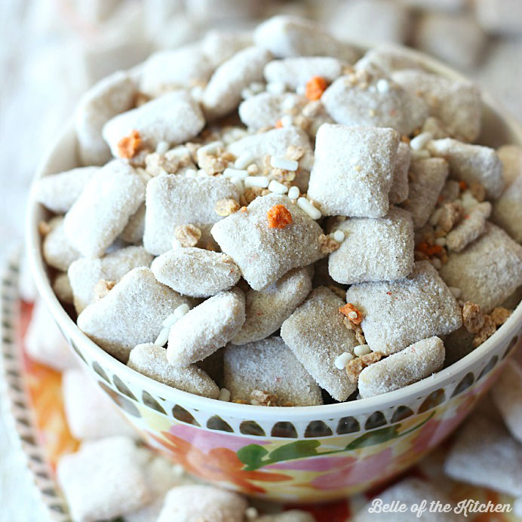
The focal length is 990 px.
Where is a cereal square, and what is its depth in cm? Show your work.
Location: (268, 241)
Endpoints: (216, 241), (317, 239)
Apparent size = √((317 − 216)² + (241 − 239)²) = 101 px
Real size ≈ 2.3 cm
Distance = focal length × real size ÷ apparent size = 990 × 2.3 ÷ 101 = 22.5 cm
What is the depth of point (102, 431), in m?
0.291
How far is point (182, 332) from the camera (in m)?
0.222
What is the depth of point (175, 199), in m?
0.233
